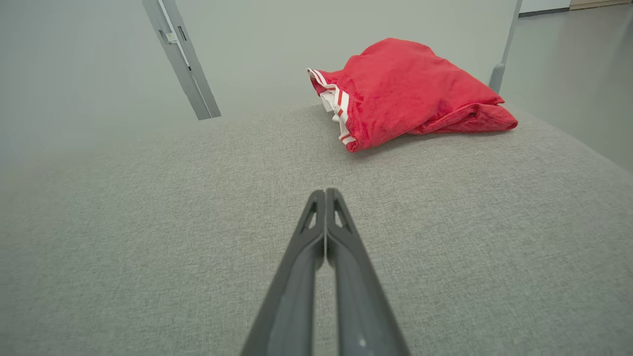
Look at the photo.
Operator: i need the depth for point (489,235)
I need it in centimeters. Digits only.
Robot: 18.7
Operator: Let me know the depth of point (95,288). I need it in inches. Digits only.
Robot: 7.6
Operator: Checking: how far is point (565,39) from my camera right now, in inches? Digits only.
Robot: 75.5
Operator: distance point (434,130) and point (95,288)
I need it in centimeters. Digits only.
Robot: 35.7
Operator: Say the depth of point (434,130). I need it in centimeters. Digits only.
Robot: 27.8
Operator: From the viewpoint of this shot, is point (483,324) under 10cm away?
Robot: no
